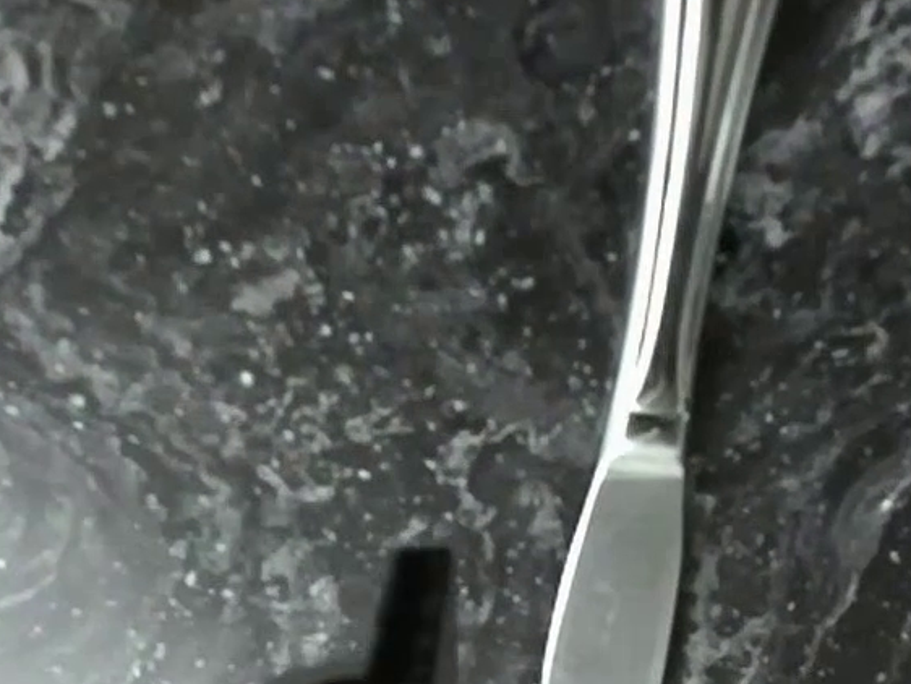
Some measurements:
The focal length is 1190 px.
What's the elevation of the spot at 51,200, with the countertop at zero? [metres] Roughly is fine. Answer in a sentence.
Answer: Its height is 0.00 meters.
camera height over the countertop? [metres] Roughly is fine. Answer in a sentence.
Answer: It's 0.18 meters up.
